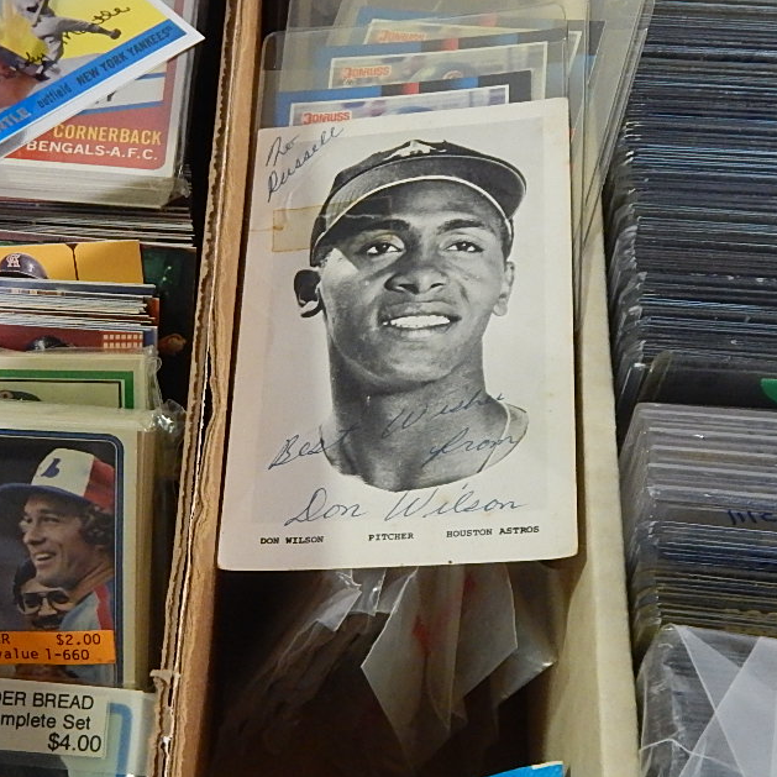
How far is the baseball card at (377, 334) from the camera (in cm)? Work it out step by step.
Opposite edges: (406, 113), (406, 566)
True size ~ 10.6 cm
Size in the image = 566 - 113 = 453 px
Focal length ~ 1600 px
Distance = focal length * true size / size in the image = 1600 * 10.6 / 453 = 37.4 cm
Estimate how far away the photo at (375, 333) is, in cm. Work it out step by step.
Opposite edges: (399, 113), (396, 567)
True size ~ 10.6 cm
Size in the image = sqrt((399 - 396)**2 + (567 - 113)**2) = 454 px
Distance = focal length * true size / size in the image = 1600 * 10.6 / 454 = 37.4 cm
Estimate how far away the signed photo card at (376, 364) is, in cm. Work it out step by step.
Opposite edges: (397, 114), (397, 566)
True size ~ 10.5 cm
Size in the image = 566 - 114 = 452 px
Distance = focal length * true size / size in the image = 1600 * 10.5 / 452 = 37.2 cm
